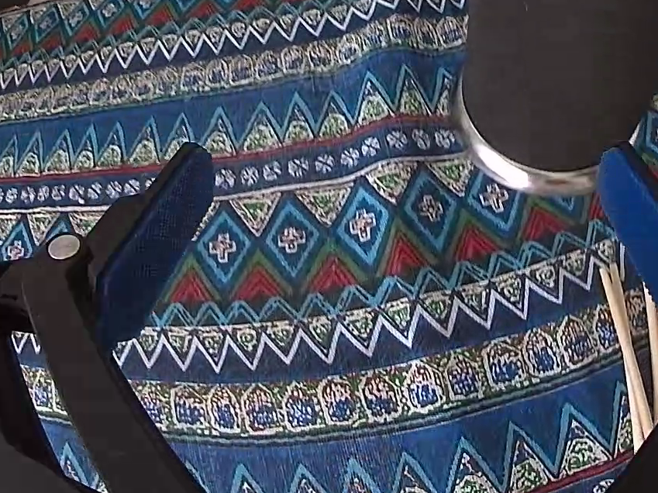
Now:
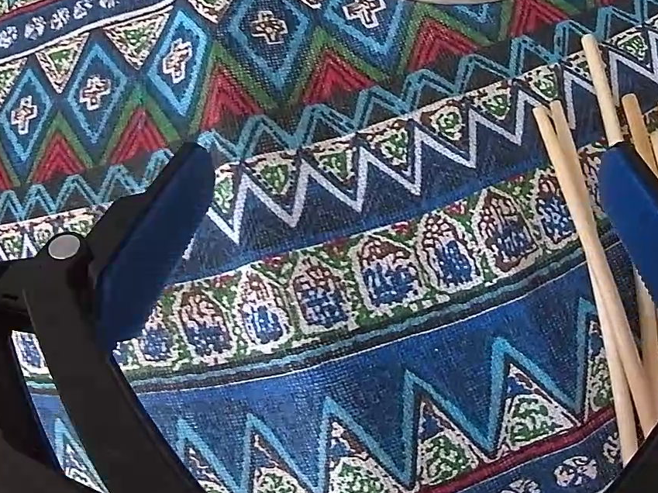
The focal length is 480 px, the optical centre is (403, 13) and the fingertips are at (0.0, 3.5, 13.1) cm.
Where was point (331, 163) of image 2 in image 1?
[472, 299]
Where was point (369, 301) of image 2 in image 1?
[491, 381]
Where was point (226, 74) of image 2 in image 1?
[404, 239]
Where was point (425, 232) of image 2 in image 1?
[528, 341]
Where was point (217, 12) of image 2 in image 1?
[395, 196]
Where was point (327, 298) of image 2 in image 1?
[467, 379]
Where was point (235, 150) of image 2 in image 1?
[412, 290]
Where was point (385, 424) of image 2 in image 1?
[495, 454]
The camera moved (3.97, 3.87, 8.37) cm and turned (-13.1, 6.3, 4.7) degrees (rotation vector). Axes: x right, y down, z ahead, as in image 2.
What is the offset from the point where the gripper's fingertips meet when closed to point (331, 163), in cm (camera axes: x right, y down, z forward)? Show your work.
Match in image 1: (472, 299)
Lens distortion: too large to triangulate
Estimated depth ≈ 13.6 cm
Right of the camera ≈ -2.1 cm
Down from the camera ≈ 4.5 cm
From the fingertips = (right, down, depth) - fingertips = (-2.1, 4.5, 13.6) - (0.0, 3.5, 13.1) = (-2.1, 1.0, 0.5) cm
Between the fingers? maybe
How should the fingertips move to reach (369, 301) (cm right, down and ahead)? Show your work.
Match in image 1: (491, 381)
Lens distortion: too large to triangulate
Estimated depth ≈ 11.3 cm
Right of the camera ≈ -0.9 cm
Down from the camera ≈ 7.8 cm
From the fingertips = (right, down, depth) - fingertips = (-0.9, 7.8, 11.3) - (0.0, 3.5, 13.1) = (-0.9, 4.3, -1.8) cm
Between the fingers? no
